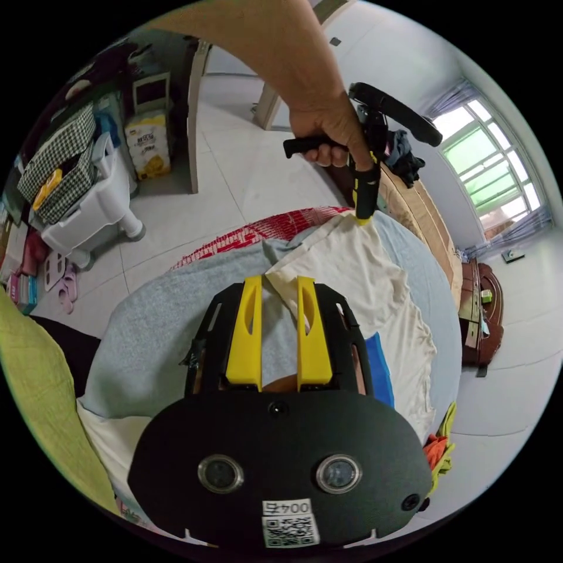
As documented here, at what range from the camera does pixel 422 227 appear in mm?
1152

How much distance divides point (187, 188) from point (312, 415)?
4.688ft

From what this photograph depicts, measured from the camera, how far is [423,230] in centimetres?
116.0

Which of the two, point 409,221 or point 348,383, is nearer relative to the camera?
point 348,383

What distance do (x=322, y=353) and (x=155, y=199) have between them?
52.53 inches

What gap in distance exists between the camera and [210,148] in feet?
3.662

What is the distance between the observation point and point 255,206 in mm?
1062

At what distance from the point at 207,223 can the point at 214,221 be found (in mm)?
52

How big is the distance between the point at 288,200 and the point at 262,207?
202 millimetres

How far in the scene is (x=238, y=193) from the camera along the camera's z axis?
1.076m

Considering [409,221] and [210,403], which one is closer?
[210,403]

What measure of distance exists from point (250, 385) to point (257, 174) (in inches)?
57.07

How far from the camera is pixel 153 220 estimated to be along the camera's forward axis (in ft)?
2.700

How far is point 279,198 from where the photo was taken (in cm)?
109.0

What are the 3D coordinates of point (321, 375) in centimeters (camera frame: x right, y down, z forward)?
(1.6, 3.7, 6.1)

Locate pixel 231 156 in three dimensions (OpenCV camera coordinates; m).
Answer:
(-0.471, -1.181, 1.172)

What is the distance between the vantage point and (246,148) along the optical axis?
48.15 inches

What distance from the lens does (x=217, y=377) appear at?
0.059 meters

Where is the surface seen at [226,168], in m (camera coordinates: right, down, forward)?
(-0.477, -0.993, 1.129)

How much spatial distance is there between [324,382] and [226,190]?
4.384ft
